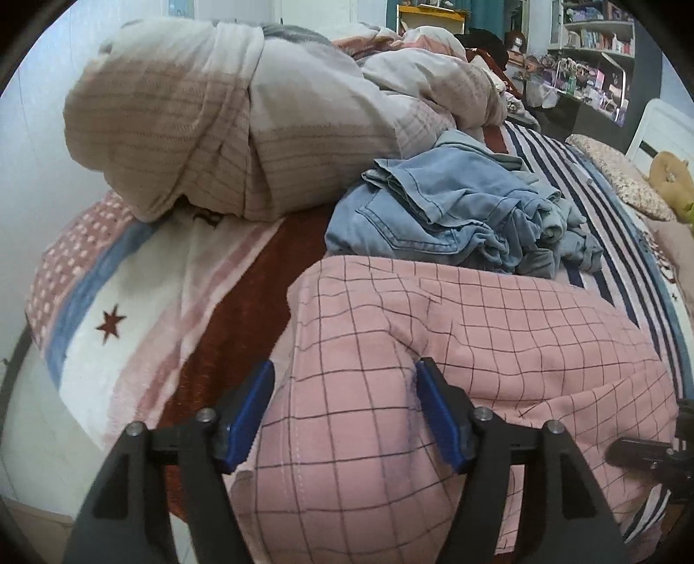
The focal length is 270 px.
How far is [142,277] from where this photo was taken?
25.6cm

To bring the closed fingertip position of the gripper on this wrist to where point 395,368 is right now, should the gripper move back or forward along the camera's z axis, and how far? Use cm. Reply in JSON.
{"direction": "back", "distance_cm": 3.2}

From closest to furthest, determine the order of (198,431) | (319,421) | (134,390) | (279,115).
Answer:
(198,431) → (319,421) → (134,390) → (279,115)

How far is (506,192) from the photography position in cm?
23.8

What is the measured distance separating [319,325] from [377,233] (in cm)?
14.6

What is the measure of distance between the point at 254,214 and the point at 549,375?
332 mm

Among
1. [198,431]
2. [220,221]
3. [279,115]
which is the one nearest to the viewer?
[198,431]

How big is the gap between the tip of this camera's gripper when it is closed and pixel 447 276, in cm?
8.4

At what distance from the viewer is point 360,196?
242 millimetres

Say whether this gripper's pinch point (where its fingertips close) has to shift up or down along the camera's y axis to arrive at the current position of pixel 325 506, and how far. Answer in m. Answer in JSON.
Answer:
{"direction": "down", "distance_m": 0.033}

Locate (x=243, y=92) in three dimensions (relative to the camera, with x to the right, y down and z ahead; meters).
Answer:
(-0.105, -0.206, 0.200)

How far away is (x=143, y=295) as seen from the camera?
0.792ft

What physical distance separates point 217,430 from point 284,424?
2.8 centimetres

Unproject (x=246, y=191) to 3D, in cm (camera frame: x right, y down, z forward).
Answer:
(-11.8, -11.9, 28.2)

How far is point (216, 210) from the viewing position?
0.994ft

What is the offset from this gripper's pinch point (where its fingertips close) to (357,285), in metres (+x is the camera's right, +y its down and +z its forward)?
(0.006, -0.038, 0.001)

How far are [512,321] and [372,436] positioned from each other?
0.118 metres

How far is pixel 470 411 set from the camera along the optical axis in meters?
0.072

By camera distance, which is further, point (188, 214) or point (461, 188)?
point (188, 214)

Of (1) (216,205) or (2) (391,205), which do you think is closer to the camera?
(2) (391,205)

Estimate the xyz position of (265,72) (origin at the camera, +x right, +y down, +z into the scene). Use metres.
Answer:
(-0.086, -0.233, 0.199)

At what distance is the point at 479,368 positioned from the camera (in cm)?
11.9

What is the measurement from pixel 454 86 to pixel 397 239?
50.2cm

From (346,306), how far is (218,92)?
24.3 cm

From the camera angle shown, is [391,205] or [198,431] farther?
[391,205]

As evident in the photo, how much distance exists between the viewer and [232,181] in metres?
0.268

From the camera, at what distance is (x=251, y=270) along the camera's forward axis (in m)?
0.262
